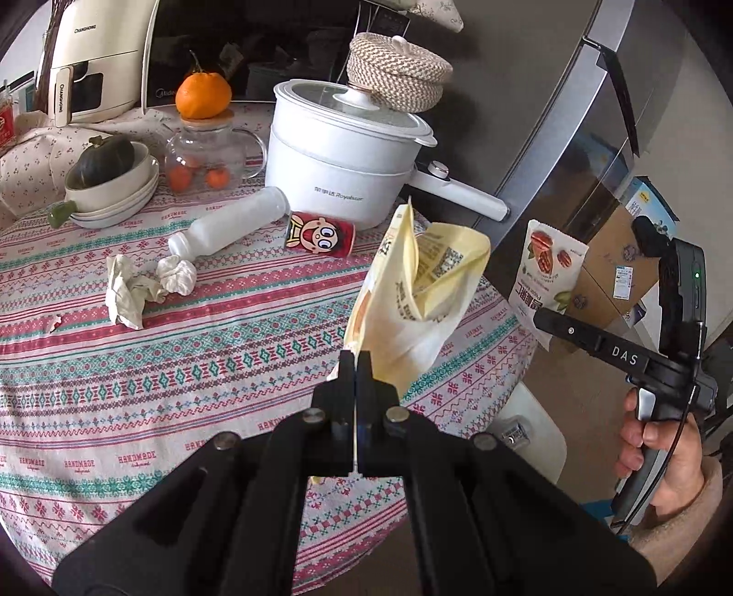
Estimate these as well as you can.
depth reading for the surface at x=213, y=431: 20.3 cm
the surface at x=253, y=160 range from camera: 42.6 cm
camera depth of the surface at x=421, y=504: 4.8 cm
